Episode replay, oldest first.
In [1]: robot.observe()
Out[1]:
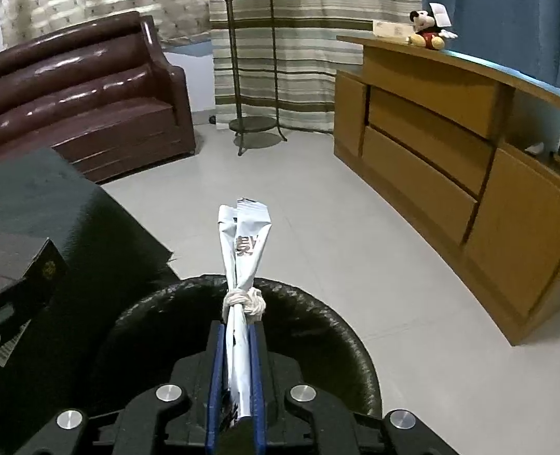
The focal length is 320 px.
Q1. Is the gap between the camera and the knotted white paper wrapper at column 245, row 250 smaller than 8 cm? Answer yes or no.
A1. No

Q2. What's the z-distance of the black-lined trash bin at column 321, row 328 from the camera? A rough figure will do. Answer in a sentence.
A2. The camera is separated from the black-lined trash bin at column 321, row 328 by 27 cm.

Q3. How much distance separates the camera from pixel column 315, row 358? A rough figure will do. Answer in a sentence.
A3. The distance between the lens and pixel column 315, row 358 is 28 cm.

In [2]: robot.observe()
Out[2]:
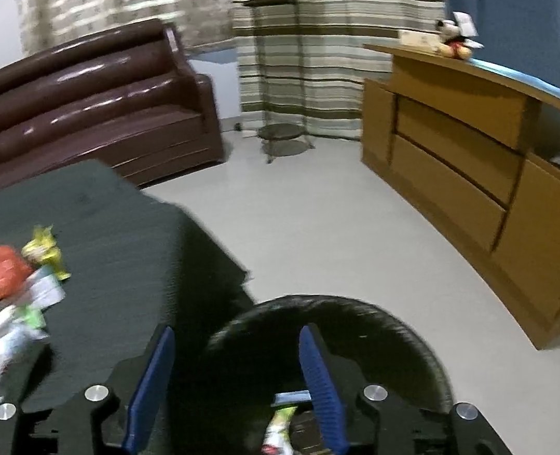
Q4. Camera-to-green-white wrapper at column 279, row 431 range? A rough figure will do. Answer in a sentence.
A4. The image puts the green-white wrapper at column 279, row 431 at a depth of 27 cm.

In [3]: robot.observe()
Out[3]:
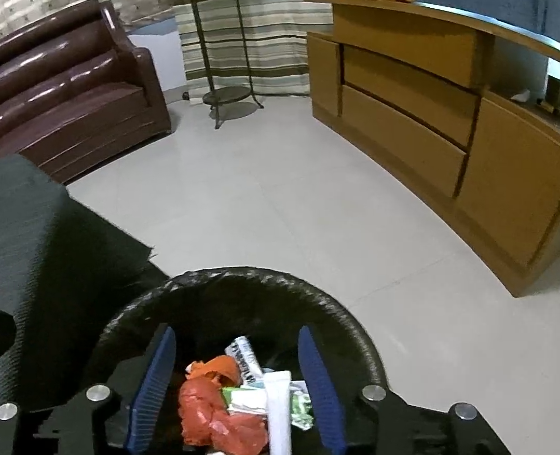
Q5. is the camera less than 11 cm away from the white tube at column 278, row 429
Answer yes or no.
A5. No

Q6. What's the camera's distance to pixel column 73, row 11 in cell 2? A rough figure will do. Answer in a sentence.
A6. The camera's distance to pixel column 73, row 11 in cell 2 comes out to 141 cm.

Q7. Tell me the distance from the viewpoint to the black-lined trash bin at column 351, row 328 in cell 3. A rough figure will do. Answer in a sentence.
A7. The black-lined trash bin at column 351, row 328 in cell 3 has a depth from the camera of 23 cm.

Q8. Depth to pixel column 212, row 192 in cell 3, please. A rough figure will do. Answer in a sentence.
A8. Pixel column 212, row 192 in cell 3 lies at roughly 120 cm from the camera.

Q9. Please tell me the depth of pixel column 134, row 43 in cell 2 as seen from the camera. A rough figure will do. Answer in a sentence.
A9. The camera sees pixel column 134, row 43 in cell 2 at a depth of 163 cm.

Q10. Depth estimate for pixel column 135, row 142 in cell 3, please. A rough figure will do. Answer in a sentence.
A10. The camera is separated from pixel column 135, row 142 in cell 3 by 151 cm.

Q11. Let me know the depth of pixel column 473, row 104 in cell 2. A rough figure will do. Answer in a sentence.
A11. As far as I can tell, pixel column 473, row 104 in cell 2 is 77 cm from the camera.

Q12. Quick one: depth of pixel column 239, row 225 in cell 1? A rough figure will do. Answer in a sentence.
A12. In camera coordinates, pixel column 239, row 225 in cell 1 has a depth of 14 cm.

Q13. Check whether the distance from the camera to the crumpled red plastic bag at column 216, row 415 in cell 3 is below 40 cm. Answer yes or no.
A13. Yes

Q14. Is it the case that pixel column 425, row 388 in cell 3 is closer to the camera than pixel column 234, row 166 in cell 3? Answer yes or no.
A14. Yes

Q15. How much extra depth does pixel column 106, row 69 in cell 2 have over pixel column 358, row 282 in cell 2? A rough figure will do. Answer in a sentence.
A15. The depth gap between pixel column 358, row 282 in cell 2 and the farther pixel column 106, row 69 in cell 2 is 61 cm.

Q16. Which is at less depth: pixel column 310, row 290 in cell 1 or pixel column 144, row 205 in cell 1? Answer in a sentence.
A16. Between pixel column 310, row 290 in cell 1 and pixel column 144, row 205 in cell 1, the one more in the foreground is pixel column 310, row 290 in cell 1.

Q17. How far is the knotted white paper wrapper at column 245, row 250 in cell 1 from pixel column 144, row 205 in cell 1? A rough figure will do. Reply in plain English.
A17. Straight-line distance, the knotted white paper wrapper at column 245, row 250 in cell 1 to pixel column 144, row 205 in cell 1: 132 cm.

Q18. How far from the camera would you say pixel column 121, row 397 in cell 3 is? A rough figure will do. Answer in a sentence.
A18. The z-distance from the camera to pixel column 121, row 397 in cell 3 is 7 cm.

